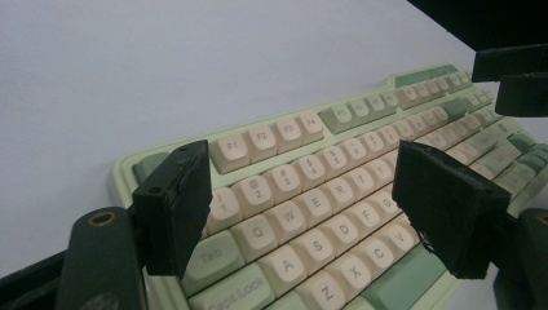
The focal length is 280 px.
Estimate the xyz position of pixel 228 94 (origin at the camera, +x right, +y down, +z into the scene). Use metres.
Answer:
(-0.037, -0.049, 0.228)

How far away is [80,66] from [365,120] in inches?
8.26

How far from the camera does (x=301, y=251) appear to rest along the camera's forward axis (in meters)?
0.13

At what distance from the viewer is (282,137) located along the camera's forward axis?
6.39 inches

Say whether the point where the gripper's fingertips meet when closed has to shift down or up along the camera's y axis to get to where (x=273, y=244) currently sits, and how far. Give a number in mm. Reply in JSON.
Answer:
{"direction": "down", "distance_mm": 40}

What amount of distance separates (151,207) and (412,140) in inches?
7.95

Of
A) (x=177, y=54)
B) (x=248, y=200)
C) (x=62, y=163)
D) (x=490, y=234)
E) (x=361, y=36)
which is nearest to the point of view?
(x=490, y=234)

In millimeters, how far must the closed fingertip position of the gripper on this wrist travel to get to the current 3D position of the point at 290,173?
40

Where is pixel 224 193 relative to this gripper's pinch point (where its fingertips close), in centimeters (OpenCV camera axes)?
(-3.3, 1.6, 2.0)

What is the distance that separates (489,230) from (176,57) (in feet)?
0.79

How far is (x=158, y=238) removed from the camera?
6.7cm

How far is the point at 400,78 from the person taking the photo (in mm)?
265

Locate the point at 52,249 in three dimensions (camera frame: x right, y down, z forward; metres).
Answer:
(-0.102, 0.044, 0.129)

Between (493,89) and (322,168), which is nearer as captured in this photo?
(322,168)

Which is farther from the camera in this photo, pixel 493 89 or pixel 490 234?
pixel 493 89

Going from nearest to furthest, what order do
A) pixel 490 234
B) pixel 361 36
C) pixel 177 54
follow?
1. pixel 490 234
2. pixel 177 54
3. pixel 361 36

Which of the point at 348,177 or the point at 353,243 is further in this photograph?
the point at 348,177

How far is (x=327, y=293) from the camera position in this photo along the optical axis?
0.400ft

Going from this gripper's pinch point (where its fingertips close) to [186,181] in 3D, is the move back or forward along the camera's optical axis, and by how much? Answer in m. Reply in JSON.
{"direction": "back", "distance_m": 0.037}

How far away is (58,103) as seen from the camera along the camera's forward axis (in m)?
0.18

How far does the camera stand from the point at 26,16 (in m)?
0.22

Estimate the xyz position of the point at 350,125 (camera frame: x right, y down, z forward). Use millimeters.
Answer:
(54, -21, 199)

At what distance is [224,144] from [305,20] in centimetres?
27.6

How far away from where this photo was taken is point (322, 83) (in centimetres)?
27.9

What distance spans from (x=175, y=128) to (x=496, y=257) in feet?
0.59

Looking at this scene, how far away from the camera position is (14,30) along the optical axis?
204mm

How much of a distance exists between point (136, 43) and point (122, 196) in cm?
16.7
